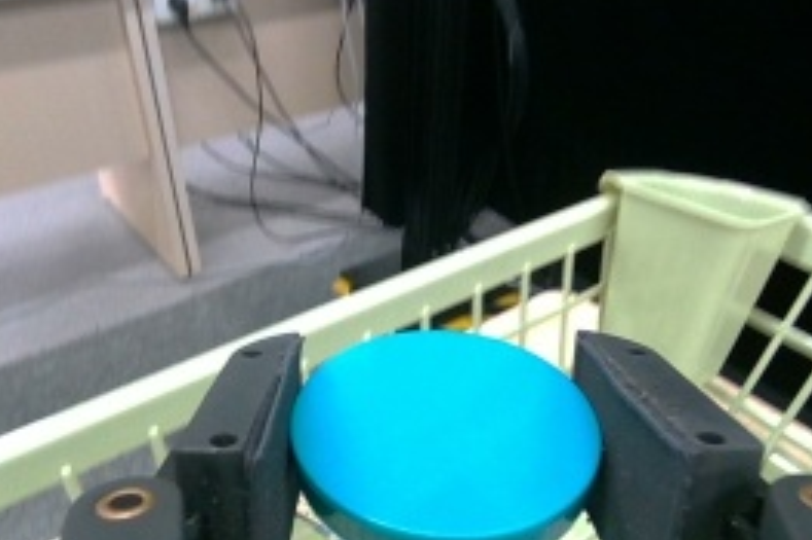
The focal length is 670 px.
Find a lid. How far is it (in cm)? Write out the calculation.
Location: (446, 439)
Edge pixels: (291, 431), (594, 469)
Size in the image = sqrt((594 - 291)**2 + (469 - 431)**2) = 305 px
True size ~ 3.7 cm
Distance = focal length * true size / size in the image = 670 * 3.7 / 305 = 8.1 cm
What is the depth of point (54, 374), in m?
1.40
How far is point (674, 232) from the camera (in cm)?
30.2
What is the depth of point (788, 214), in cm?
30.3
